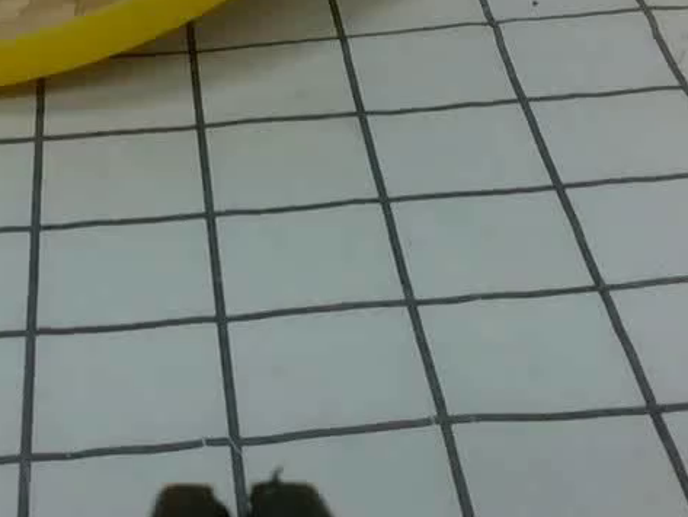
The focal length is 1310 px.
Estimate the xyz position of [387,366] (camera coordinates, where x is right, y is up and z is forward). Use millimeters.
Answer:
(10, -26, 314)

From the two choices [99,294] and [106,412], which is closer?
[106,412]

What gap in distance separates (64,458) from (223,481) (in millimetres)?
36

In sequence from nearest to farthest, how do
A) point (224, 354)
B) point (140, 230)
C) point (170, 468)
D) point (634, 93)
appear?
point (170, 468) → point (224, 354) → point (140, 230) → point (634, 93)

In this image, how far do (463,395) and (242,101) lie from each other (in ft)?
0.418

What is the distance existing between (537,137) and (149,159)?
0.362 feet

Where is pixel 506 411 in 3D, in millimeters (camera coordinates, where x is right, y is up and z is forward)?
(37, -35, 305)

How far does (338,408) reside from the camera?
0.304 m

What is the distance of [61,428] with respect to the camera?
0.296 metres

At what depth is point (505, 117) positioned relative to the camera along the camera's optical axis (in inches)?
15.20

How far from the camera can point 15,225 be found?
34.7 cm

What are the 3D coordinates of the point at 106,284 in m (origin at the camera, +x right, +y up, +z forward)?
(-0.060, -0.007, 0.331)

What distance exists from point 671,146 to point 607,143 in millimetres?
17

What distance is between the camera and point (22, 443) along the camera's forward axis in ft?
0.959

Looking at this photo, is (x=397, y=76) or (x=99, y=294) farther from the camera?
(x=397, y=76)

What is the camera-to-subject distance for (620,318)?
328mm

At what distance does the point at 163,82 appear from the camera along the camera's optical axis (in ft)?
1.303

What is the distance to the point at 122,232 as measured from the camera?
346 mm

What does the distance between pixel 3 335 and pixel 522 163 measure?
15.0 cm

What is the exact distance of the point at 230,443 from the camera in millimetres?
295

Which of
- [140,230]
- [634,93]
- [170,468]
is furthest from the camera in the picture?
[634,93]

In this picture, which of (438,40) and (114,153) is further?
(438,40)

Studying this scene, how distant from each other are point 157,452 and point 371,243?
86mm
